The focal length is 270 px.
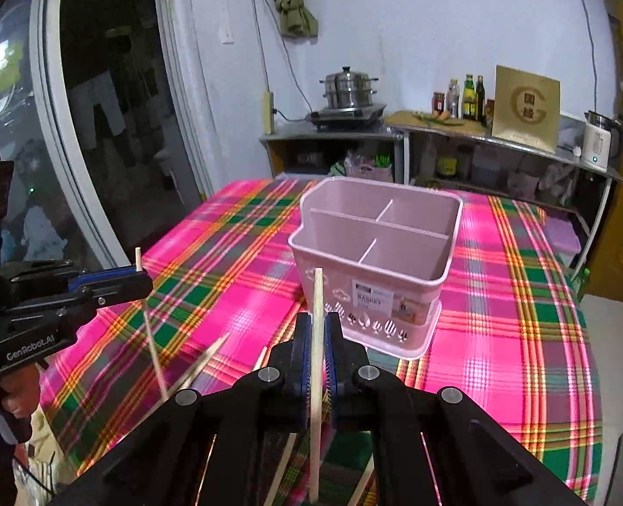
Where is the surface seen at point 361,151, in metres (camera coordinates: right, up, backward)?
(0.239, 0.487, -1.207)

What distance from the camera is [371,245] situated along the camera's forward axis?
240 mm

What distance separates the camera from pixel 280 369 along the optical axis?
0.08 m

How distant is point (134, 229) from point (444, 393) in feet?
9.31

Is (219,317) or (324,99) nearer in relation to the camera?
(219,317)

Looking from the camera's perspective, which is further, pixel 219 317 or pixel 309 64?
pixel 309 64

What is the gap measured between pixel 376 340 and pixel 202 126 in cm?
118.8

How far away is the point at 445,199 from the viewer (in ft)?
0.75

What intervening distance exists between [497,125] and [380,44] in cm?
81.5

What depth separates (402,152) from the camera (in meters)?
1.05

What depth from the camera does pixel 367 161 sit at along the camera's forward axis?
1.17 meters

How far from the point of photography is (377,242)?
0.24 meters

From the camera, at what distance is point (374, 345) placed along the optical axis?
0.864ft

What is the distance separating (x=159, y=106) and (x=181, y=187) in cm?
133.6

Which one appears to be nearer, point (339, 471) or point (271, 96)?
point (339, 471)

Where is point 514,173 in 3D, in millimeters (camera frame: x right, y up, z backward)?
(1059, 418, -1053)

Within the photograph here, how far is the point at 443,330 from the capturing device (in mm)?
264

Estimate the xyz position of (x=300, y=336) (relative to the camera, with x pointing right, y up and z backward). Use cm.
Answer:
(-0.4, -3.2, -9.9)

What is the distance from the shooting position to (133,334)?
0.32m

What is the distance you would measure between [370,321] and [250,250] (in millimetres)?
261

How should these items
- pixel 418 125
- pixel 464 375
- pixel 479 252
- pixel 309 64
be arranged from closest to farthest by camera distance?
pixel 464 375 → pixel 479 252 → pixel 418 125 → pixel 309 64

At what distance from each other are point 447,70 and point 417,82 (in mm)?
197

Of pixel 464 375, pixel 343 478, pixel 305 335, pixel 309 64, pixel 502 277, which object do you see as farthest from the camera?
pixel 309 64
